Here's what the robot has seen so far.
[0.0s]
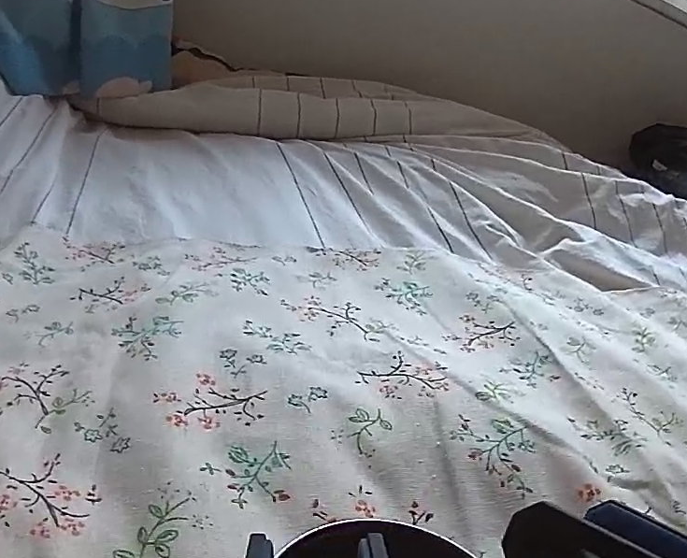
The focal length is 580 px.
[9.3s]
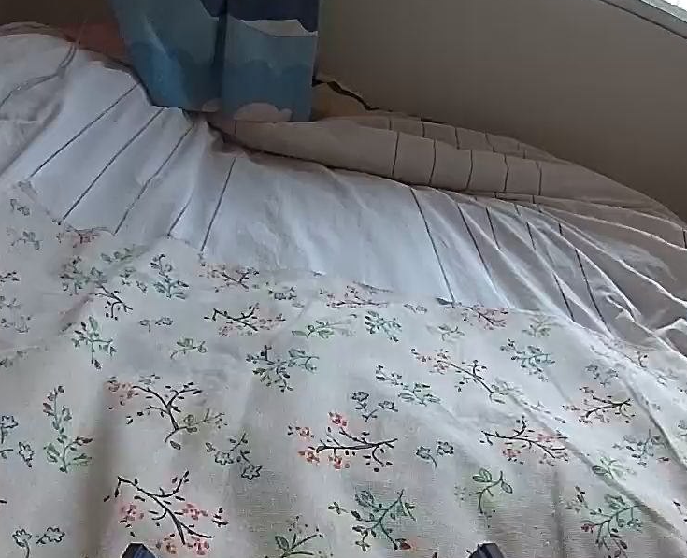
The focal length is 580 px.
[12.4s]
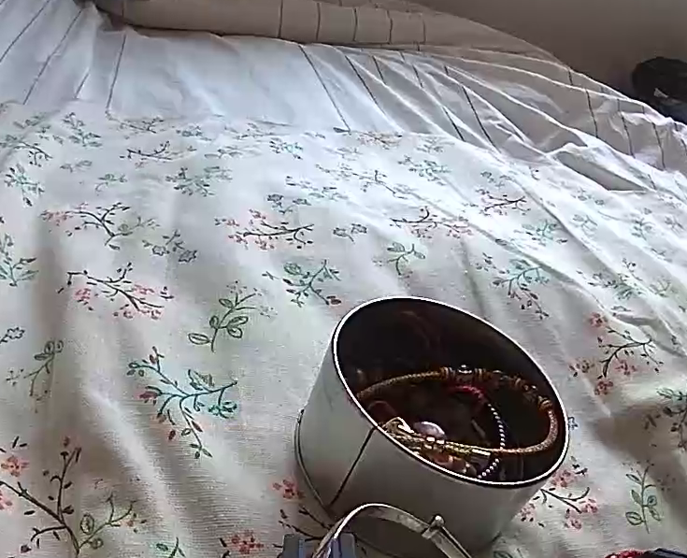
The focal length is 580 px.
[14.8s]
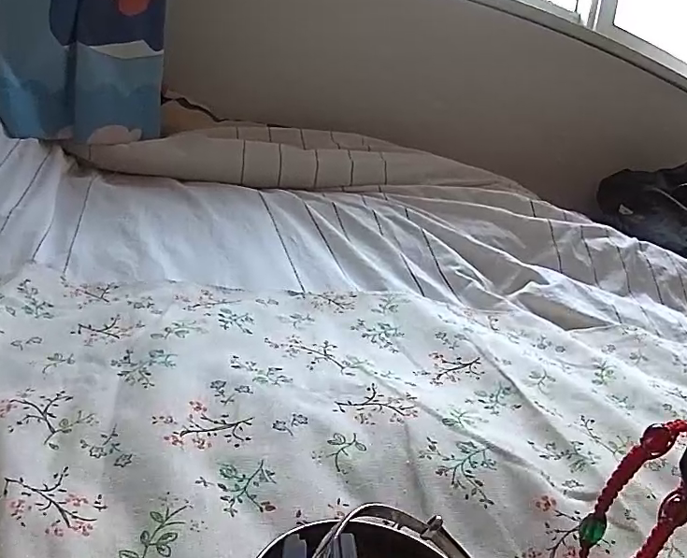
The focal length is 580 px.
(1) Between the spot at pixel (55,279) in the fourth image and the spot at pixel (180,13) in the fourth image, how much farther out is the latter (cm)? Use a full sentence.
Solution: The range offset of the spot at pixel (180,13) in the fourth image beyond the spot at pixel (55,279) in the fourth image is 45.9 cm.
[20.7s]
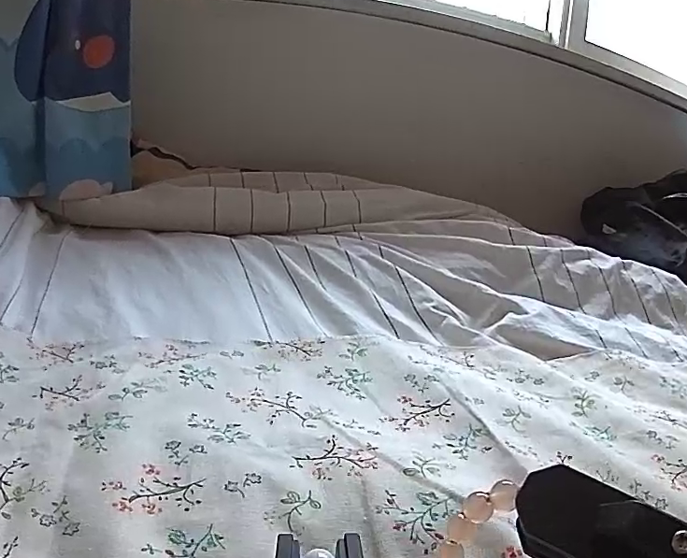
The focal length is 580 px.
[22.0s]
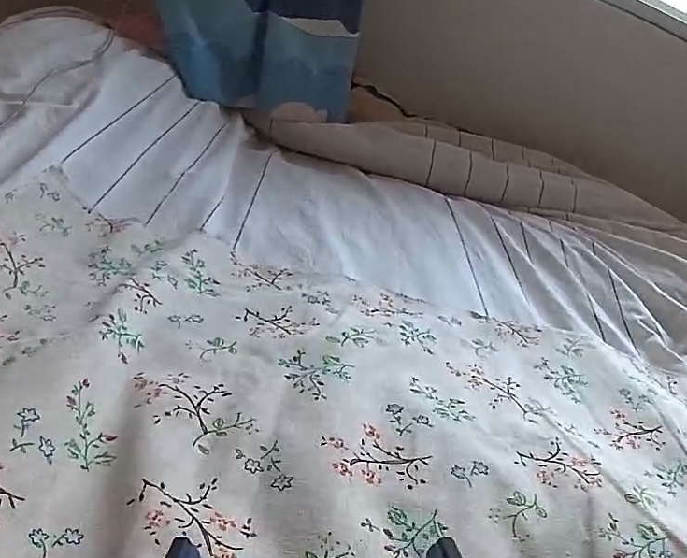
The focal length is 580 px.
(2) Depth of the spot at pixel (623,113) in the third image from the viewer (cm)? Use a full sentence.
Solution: The estimated depth of the spot at pixel (623,113) in the third image from the camera is 79.5 cm.
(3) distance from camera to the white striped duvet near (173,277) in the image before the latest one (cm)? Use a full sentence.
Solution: The white striped duvet near (173,277) in the image before the latest one sits 67.4 cm from the camera.
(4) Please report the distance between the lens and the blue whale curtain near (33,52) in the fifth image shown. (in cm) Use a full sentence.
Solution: Measured from the camera, the blue whale curtain near (33,52) in the fifth image shown is 73.8 cm away.
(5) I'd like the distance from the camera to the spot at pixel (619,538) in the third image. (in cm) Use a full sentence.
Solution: In camera coordinates, the spot at pixel (619,538) in the third image has a depth of 21.3 cm.
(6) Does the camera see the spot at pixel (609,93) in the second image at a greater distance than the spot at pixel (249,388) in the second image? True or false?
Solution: true
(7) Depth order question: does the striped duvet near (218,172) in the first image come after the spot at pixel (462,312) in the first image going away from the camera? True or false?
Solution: true
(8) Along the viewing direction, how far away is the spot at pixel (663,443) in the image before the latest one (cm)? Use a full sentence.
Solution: The spot at pixel (663,443) in the image before the latest one lies at roughly 41.0 cm from the camera.
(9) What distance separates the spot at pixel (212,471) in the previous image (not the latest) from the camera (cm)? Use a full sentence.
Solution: The spot at pixel (212,471) in the previous image (not the latest) lies at roughly 32.3 cm from the camera.
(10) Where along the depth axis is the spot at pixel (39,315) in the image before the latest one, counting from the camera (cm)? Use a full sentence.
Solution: The spot at pixel (39,315) in the image before the latest one lies at roughly 54.5 cm from the camera.
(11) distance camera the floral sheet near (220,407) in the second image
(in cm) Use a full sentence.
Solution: From where the picture was taken, the floral sheet near (220,407) in the second image is about 31.1 cm away.
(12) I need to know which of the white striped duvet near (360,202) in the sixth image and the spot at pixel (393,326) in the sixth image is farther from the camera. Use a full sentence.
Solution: For the white striped duvet near (360,202) in the sixth image versus the spot at pixel (393,326) in the sixth image, the deeper object is the white striped duvet near (360,202) in the sixth image.
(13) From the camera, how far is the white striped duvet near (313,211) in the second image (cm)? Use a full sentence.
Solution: From the lens, the white striped duvet near (313,211) in the second image is about 66.9 cm away.
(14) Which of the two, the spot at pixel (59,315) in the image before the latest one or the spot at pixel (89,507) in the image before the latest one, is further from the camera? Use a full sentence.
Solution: Between the spot at pixel (59,315) in the image before the latest one and the spot at pixel (89,507) in the image before the latest one, the greater distance from the camera belongs to the spot at pixel (59,315) in the image before the latest one.
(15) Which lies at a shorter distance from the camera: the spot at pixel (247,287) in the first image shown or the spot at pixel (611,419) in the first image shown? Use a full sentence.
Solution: Of the spot at pixel (247,287) in the first image shown and the spot at pixel (611,419) in the first image shown, the shallower in depth is the spot at pixel (611,419) in the first image shown.
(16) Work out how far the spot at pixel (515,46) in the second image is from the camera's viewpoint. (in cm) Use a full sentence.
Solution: The estimated depth of the spot at pixel (515,46) in the second image from the camera is 95.6 cm.
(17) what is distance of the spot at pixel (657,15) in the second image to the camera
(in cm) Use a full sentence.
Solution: The depth of the spot at pixel (657,15) in the second image is 91.9 cm.
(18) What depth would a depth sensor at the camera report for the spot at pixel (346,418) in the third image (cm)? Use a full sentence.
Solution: The z-distance from the camera to the spot at pixel (346,418) in the third image is 18.5 cm.
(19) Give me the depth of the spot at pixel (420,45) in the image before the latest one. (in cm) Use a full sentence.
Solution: From where the picture was taken, the spot at pixel (420,45) in the image before the latest one is about 106.7 cm away.
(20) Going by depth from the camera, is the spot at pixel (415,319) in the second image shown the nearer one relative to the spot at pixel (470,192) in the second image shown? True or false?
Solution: true
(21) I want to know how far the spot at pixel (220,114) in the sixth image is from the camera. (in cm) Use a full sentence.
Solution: In camera coordinates, the spot at pixel (220,114) in the sixth image has a depth of 75.8 cm.
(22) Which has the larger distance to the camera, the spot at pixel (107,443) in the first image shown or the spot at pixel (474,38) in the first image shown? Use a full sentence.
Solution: Of the spot at pixel (107,443) in the first image shown and the spot at pixel (474,38) in the first image shown, the camera is farther from the spot at pixel (474,38) in the first image shown.
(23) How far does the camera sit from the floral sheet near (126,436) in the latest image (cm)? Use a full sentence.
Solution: Looking through the camera, the floral sheet near (126,436) in the latest image is about 26.9 cm away.
